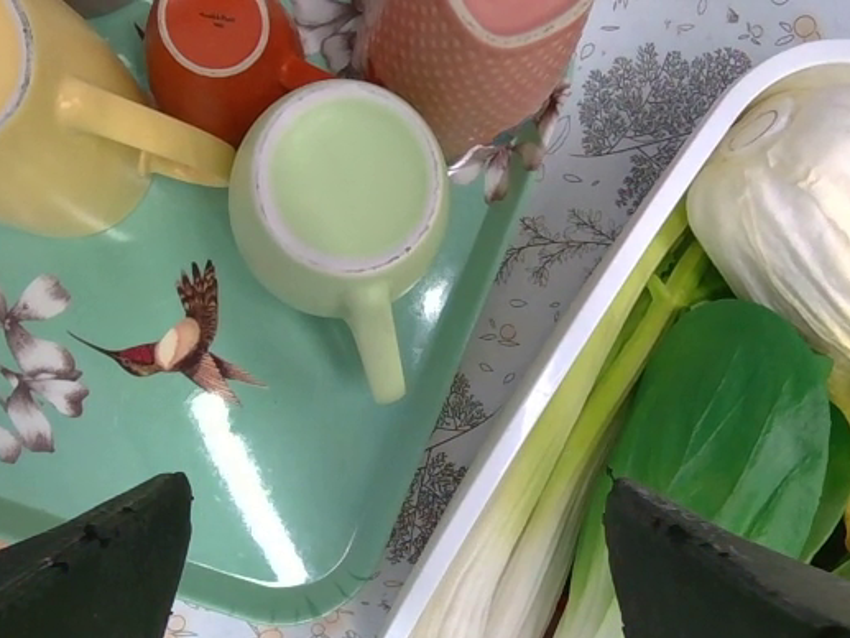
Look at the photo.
Question: If objects were handed over in order from the top of the image to the bottom, which of the pale green mug at [344, 191] or the pink cup at [467, 58] would be handed over last?
Answer: the pale green mug

Question: To wedge a folded napkin into the gap between the pink cup at [467, 58] and the orange cup at [212, 50], which side of the orange cup at [212, 50] should it go against, from the camera's view: right or left?
Answer: right

Question: Looking from the camera, on which side of the orange cup at [212, 50] would you find the pale green mug at [344, 191], right or left?
Answer: right

